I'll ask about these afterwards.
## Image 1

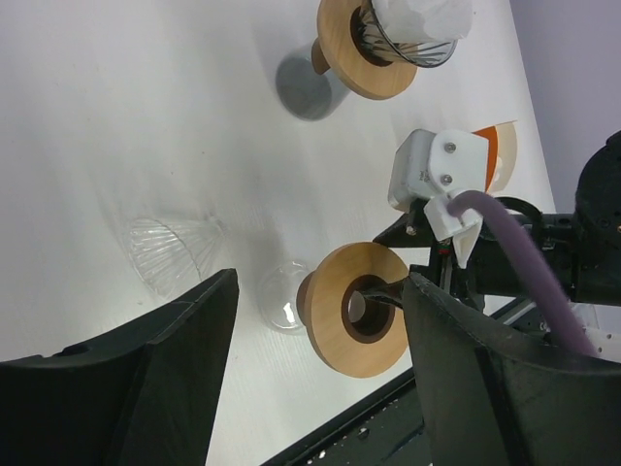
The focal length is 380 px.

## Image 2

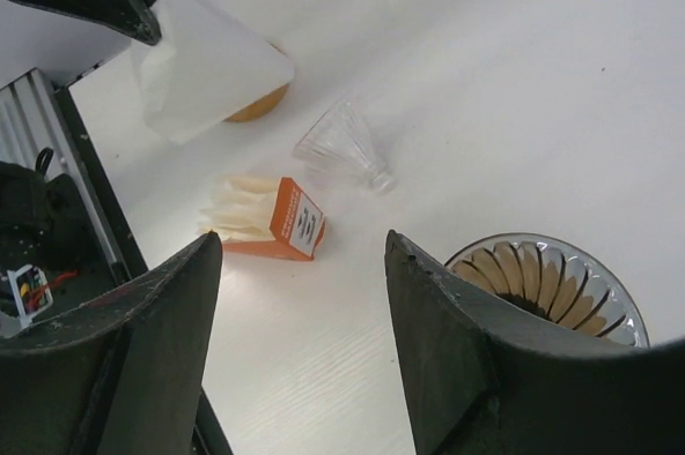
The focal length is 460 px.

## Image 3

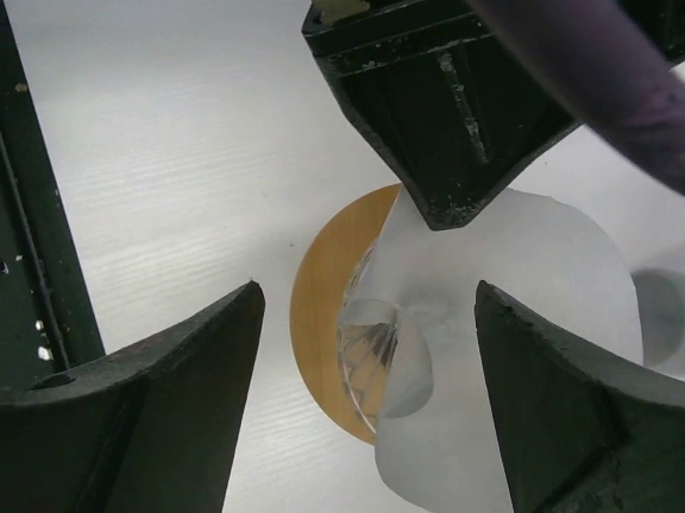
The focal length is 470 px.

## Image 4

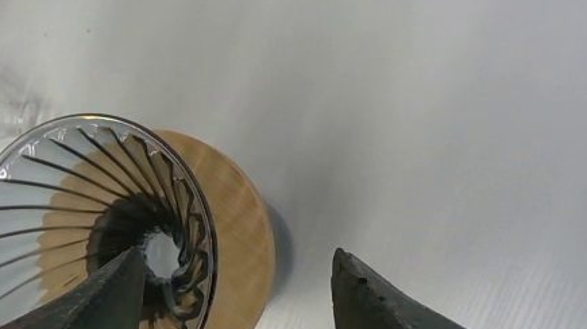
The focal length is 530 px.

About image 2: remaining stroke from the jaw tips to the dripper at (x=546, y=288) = 0.044 meters.
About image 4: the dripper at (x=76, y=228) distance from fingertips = 0.126 meters.
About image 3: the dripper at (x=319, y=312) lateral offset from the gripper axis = 0.022 meters left.
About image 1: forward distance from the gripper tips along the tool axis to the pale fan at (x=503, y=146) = 0.322 meters.
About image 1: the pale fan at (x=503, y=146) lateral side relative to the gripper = Right.
